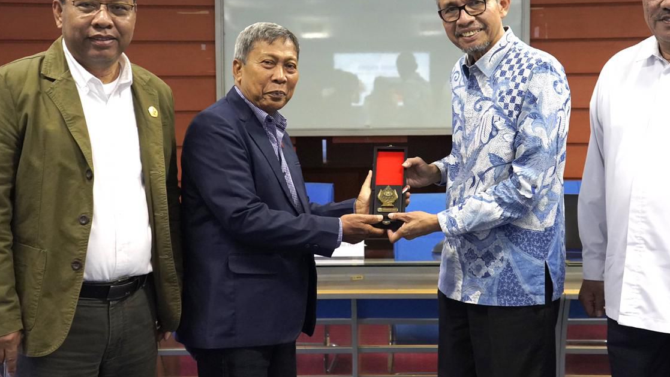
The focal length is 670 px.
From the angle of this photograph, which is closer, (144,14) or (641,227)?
(641,227)

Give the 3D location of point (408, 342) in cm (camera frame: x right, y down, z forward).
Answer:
(30, 61, 270)

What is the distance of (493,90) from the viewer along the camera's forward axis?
1769 millimetres

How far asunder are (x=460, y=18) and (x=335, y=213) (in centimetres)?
81

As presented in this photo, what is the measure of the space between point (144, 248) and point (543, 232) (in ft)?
3.44

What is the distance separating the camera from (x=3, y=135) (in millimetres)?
1639

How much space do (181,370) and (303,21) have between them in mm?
3535

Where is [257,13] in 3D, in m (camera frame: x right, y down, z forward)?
(-0.64, -1.44, 5.56)

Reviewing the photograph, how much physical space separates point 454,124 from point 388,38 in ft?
12.5

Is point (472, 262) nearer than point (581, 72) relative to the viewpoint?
Yes

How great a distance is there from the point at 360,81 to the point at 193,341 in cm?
403

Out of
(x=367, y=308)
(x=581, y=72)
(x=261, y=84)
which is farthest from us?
(x=581, y=72)

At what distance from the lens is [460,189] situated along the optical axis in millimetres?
1878

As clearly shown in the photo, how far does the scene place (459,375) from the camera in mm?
1915

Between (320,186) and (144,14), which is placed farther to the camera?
(144,14)

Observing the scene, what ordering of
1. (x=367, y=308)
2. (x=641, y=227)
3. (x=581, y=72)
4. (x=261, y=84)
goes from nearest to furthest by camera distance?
(x=641, y=227) → (x=261, y=84) → (x=367, y=308) → (x=581, y=72)

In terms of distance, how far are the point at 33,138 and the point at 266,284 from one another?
69cm

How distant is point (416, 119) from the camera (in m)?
5.66

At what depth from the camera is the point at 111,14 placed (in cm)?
172

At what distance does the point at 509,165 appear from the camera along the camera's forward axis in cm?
175

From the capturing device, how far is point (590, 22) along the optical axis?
17.3 feet

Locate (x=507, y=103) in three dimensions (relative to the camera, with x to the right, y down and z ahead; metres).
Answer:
(0.45, -0.22, 1.73)

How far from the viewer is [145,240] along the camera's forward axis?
1.81m
